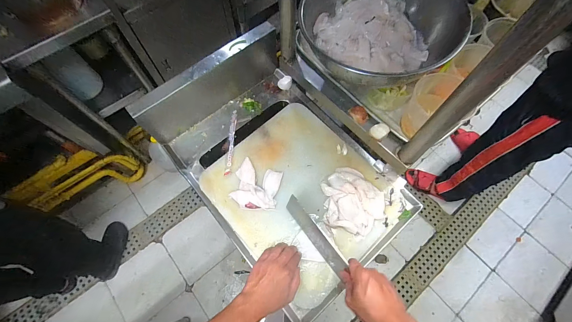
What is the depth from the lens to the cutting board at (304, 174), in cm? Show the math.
Opposite edges: (258, 128), (360, 257)
Actual size across the view ≈ 39.3 cm
Apparent size = √((360 - 258)² + (257 - 128)²) = 164 px
Focal length ≈ 260 px
Distance from the camera = focal length × actual size / apparent size = 260 × 39.3 / 164 = 62.3 cm
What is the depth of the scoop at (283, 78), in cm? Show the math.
Opposite edges: (280, 70), (280, 89)
Actual size across the view ≈ 5.7 cm
Apparent size = 89 - 70 = 19 px
Distance from the camera = focal length × actual size / apparent size = 260 × 5.7 / 19 = 78.0 cm
